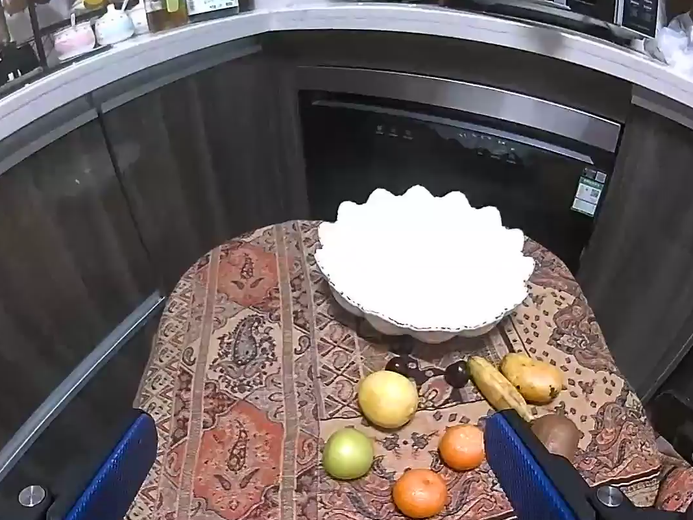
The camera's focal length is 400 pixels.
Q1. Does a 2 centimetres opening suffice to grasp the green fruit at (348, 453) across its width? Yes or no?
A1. No

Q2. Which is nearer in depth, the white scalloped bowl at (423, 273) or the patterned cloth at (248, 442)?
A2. patterned cloth

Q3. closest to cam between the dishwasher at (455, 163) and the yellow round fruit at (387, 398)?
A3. yellow round fruit

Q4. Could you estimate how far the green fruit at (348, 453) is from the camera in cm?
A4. 34

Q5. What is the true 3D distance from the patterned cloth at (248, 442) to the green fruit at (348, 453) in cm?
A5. 11

